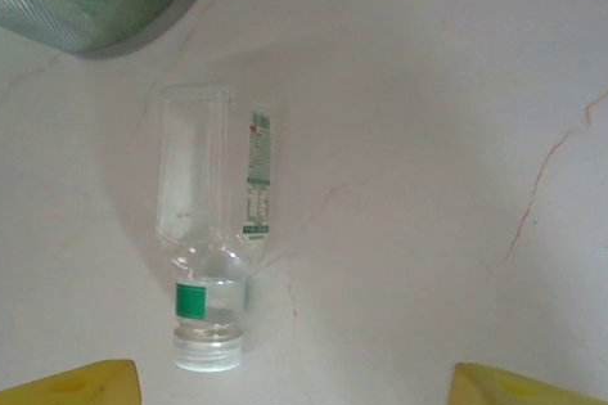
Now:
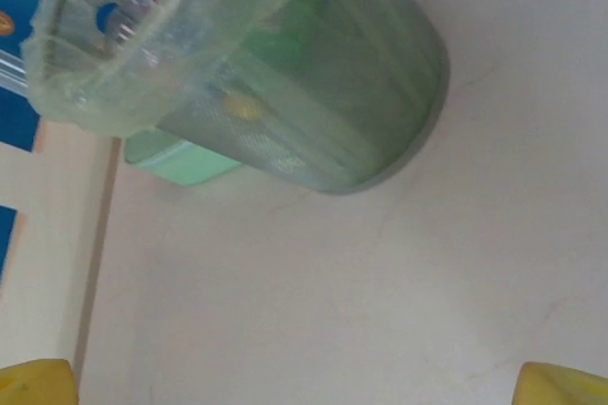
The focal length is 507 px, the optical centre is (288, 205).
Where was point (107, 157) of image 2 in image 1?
out of view
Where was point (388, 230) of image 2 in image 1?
[155, 105]
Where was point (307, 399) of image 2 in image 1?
[57, 315]
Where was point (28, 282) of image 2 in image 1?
out of view
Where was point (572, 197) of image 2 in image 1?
[362, 63]
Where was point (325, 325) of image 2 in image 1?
[79, 225]
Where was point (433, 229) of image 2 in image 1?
[207, 103]
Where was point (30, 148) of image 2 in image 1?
out of view
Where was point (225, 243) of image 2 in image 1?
out of view
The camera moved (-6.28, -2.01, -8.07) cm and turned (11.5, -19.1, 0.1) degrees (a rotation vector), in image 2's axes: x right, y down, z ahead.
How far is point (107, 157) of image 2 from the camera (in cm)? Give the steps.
In image 1: out of view, so can't triangulate
Depth ≈ 98.4 cm
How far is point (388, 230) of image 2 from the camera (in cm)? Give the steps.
In image 1: (155, 105)
Lens distortion: small
With the camera's turn undone = (155, 105) rotated by (-11.5, 19.1, -0.1) degrees = (328, 210)
Parallax in x = 328 - 388 = -60 px
Pixels from centre = 328 - 288 = 40 px
Depth = (focal length * move right - pixels from centre * move ahead) / parallax = (507 * (-6.28) - 40 * (-8.07)) / (-60) = (-3183.96 - (-322.8)) / (-60) = -2861.16 / (-60) = 47.7 cm
